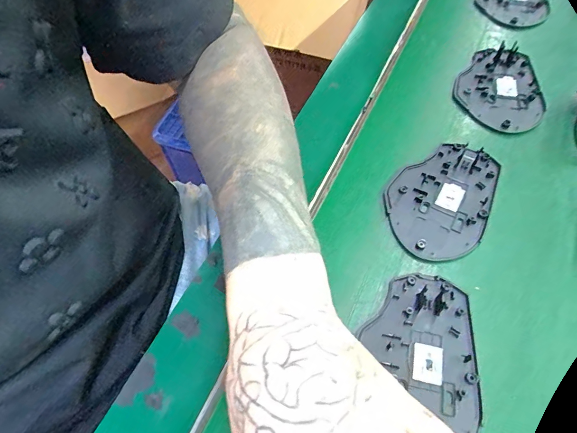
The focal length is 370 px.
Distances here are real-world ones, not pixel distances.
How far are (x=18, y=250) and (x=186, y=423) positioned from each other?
0.13 metres

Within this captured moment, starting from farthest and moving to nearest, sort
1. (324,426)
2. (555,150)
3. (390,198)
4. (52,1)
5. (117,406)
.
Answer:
(555,150), (390,198), (117,406), (52,1), (324,426)

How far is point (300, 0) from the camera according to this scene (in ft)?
2.19

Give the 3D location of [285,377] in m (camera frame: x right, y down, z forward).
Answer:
(-0.001, 0.070, 0.163)

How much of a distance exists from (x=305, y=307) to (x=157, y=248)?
0.20 meters

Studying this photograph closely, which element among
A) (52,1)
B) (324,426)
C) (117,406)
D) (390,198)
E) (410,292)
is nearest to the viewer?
(324,426)

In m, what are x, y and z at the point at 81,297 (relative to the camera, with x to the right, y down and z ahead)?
(-0.127, 0.050, 0.229)

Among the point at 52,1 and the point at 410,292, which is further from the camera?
the point at 410,292

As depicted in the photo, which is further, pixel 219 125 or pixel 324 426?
pixel 219 125

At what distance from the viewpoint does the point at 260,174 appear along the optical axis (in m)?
0.22

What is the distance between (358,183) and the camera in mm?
303

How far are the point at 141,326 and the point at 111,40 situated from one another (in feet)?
0.70

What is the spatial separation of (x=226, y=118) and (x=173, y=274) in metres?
0.18

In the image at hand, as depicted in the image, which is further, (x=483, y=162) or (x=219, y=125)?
(x=483, y=162)

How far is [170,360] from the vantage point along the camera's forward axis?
9.14 inches

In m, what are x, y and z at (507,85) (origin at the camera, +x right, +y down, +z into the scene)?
(0.204, -0.122, 0.349)

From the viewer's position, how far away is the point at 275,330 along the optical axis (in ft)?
0.58

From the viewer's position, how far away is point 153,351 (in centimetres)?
23.6

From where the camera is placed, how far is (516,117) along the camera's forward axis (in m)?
0.33

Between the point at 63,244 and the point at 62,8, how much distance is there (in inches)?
4.92

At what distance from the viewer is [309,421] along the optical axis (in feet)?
0.50

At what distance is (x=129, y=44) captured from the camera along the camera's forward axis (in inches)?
8.84

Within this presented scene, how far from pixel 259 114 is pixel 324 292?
12.2 centimetres
